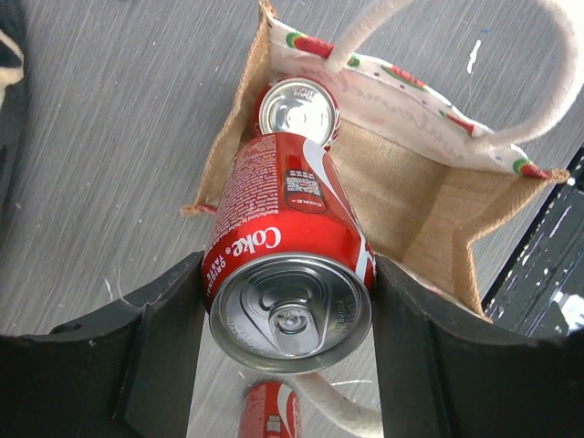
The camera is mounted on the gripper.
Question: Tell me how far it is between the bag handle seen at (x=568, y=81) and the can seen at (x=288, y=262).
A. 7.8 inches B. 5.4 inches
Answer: B

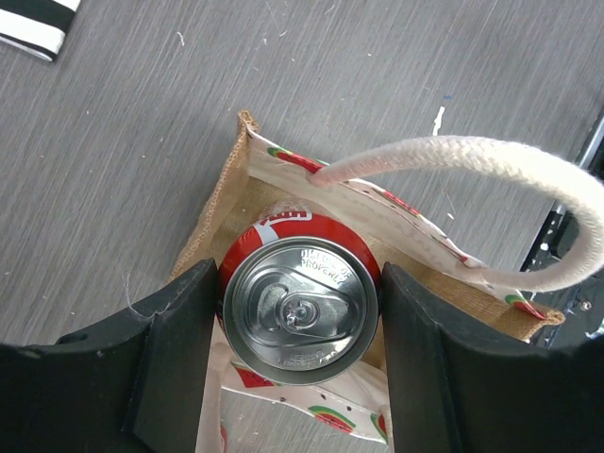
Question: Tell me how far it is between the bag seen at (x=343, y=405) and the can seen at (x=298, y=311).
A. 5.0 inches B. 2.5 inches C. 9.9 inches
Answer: A

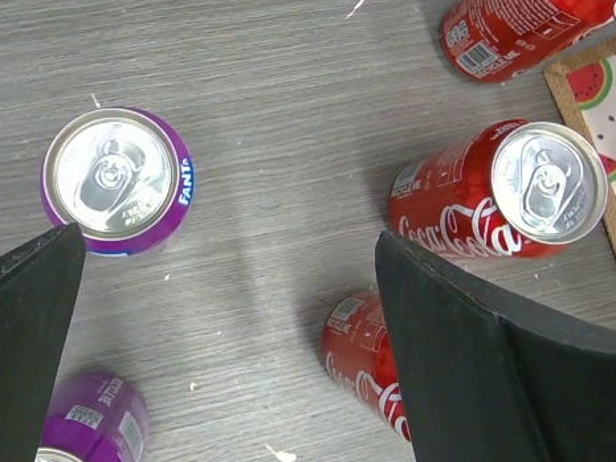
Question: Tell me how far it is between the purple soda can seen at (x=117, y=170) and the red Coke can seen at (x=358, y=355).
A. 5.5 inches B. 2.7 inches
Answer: A

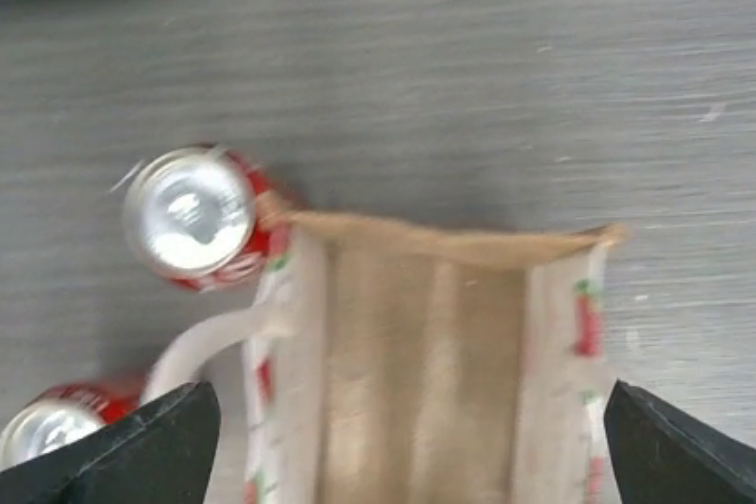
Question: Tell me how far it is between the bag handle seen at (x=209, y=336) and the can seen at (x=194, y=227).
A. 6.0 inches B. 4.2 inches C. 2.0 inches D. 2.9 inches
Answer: B

